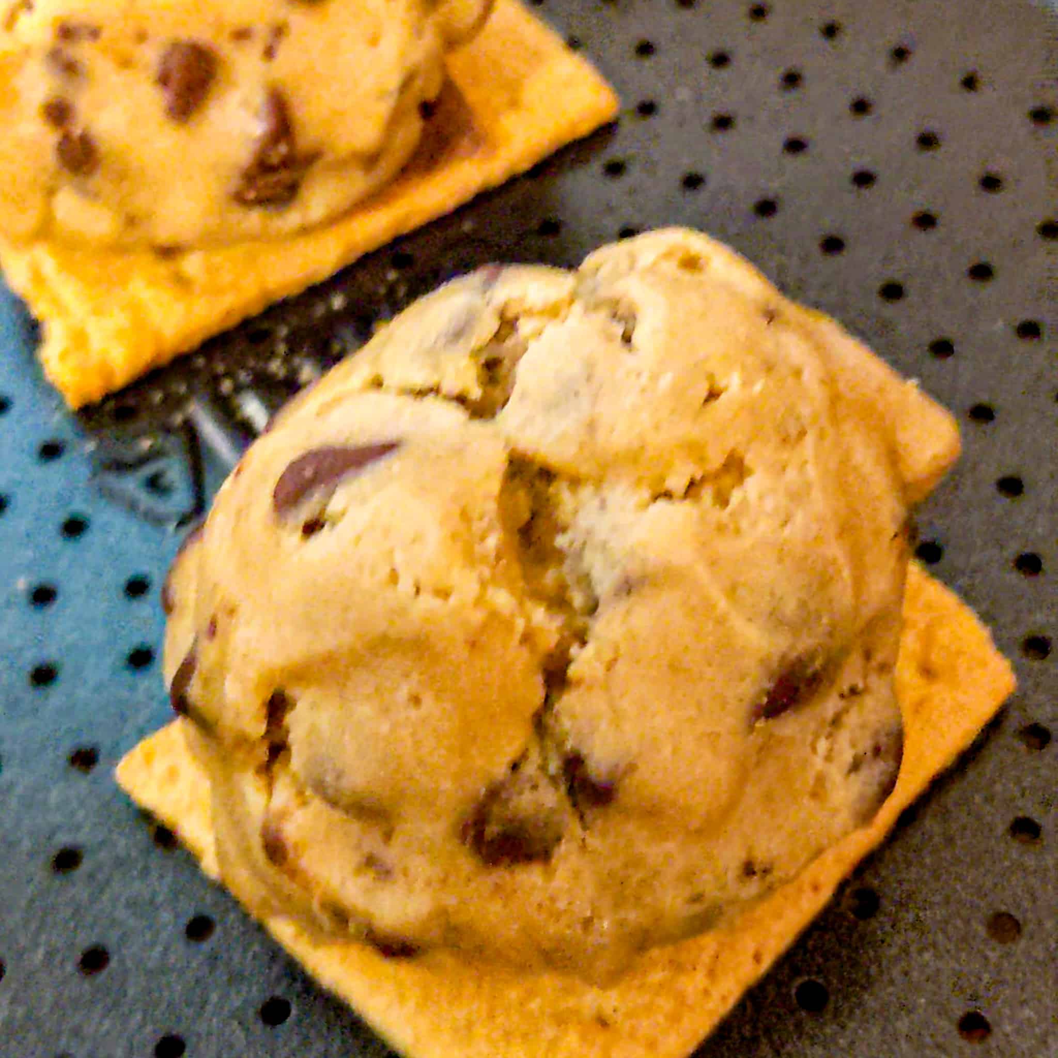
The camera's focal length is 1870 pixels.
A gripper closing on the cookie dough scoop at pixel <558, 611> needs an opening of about 0.072 m.
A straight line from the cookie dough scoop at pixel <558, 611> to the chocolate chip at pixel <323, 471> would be 0.024 m long.
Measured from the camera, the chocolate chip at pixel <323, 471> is 0.163 m away.
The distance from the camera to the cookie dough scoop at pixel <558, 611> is 0.161 m.
